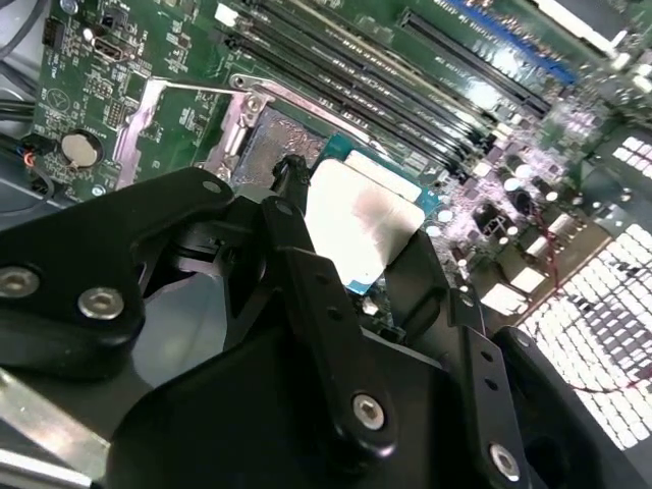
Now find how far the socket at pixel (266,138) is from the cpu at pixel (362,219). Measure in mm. 106 millimetres
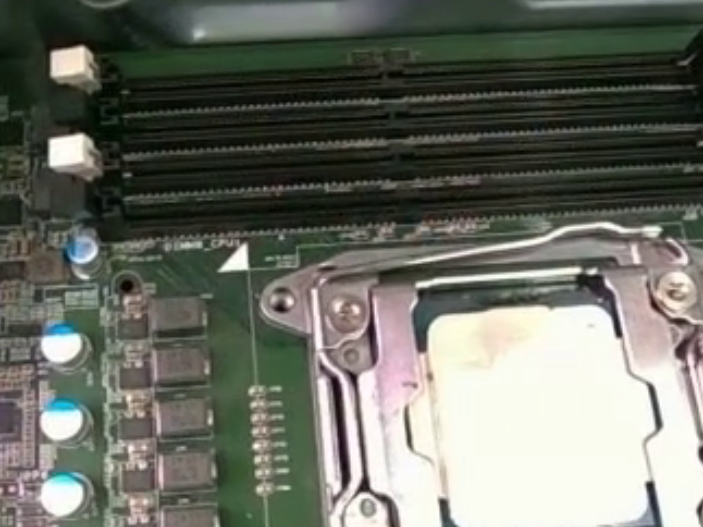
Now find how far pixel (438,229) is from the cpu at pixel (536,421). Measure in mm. 46 millimetres
